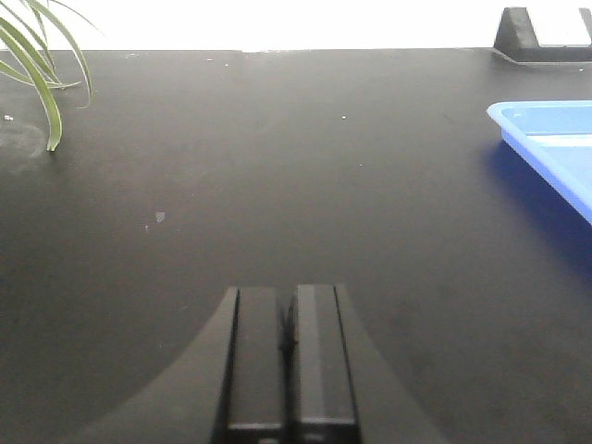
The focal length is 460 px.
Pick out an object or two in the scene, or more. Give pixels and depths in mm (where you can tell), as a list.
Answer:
- blue tray (546,139)
- bare black worktop (278,166): 451 mm

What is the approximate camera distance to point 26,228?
1.193ft

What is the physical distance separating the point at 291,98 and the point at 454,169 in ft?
0.806

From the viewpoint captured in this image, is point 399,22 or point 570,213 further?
point 399,22

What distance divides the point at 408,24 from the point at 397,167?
450 millimetres

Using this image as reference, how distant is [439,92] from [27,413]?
579mm

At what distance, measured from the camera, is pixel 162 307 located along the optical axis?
0.971 ft

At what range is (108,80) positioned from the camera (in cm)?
65.4

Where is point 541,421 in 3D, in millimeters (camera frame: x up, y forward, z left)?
(-112, 235, -131)

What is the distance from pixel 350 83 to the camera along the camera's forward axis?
65.3 cm

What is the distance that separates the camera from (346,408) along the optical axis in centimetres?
7.5

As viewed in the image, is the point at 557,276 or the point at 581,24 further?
the point at 581,24

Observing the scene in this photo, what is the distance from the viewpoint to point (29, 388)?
24.8cm

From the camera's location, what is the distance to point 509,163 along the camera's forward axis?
46.1 cm

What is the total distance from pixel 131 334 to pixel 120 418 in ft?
0.747

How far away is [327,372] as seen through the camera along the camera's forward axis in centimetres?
8.4

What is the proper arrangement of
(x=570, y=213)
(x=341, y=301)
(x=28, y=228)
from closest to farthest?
(x=341, y=301), (x=28, y=228), (x=570, y=213)

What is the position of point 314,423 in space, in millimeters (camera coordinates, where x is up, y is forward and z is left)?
(-35, 73, -5)
